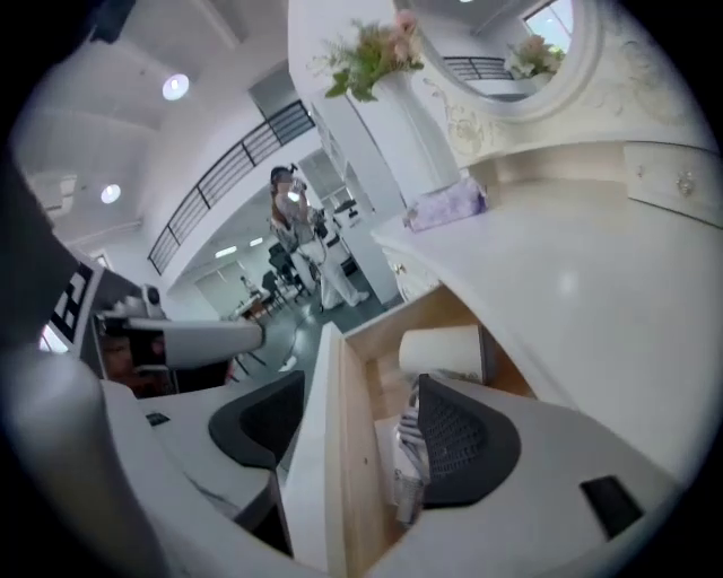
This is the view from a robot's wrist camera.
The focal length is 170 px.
Question: For point 404,361 and point 489,187, which is farther from the camera?
Answer: Point 489,187 is the farther one.

Question: Which is nearer to us in this shot, point 487,250 or point 368,304?
Answer: Point 487,250 is nearer.

Question: What's the distance to point 363,244 from the camera position? Use cm.
Answer: 139.1 cm, roughly.

